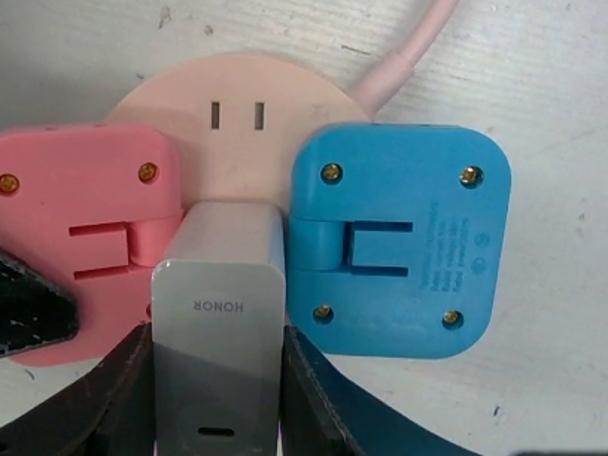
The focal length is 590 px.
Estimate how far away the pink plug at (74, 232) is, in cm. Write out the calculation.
Actual span ≈ 6.6 cm
Edges: (69, 126), (81, 360)
Apparent span = √((81 − 69)² + (360 − 126)²) = 234 px
Depth = focal length × actual span / apparent span = 590 × 6.6 / 234 = 16.6 cm
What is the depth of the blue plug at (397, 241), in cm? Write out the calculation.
Actual span ≈ 6.3 cm
Edges: (391, 355), (404, 128)
Apparent span = √((404 − 391)² + (355 − 128)²) = 227 px
Depth = focal length × actual span / apparent span = 590 × 6.3 / 227 = 16.4 cm
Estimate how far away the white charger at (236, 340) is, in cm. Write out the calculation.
Actual span ≈ 2.8 cm
Edges: (154, 340), (282, 340)
Apparent span = 282 − 154 = 128 px
Depth = focal length × actual span / apparent span = 590 × 2.8 / 128 = 12.9 cm
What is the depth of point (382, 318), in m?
0.166
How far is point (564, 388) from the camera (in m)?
0.216
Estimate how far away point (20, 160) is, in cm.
15.2
